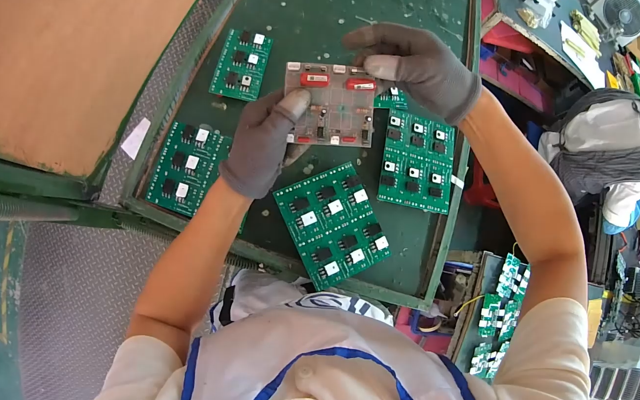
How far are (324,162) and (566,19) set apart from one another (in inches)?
58.71

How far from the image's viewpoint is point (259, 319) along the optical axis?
0.935 feet

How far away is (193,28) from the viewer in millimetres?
434

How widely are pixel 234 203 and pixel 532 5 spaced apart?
4.627 ft

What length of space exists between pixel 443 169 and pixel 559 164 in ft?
2.771

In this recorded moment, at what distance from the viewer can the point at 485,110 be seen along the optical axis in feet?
0.848

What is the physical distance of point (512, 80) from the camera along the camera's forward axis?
1260mm

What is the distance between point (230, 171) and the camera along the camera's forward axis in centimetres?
29.3

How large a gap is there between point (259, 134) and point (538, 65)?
66.75 inches

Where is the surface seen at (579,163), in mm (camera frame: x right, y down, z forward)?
(950, -126, 809)

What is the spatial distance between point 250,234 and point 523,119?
64.00 inches

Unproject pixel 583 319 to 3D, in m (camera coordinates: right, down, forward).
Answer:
(0.247, 0.114, 0.188)

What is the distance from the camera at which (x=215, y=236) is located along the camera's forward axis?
0.307 m

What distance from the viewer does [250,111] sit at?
0.284 meters

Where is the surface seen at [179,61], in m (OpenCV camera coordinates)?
(-0.230, -0.225, 0.424)

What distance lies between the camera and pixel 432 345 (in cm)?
102.2

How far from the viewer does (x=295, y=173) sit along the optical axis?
1.633 feet

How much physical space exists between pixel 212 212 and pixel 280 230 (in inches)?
7.56
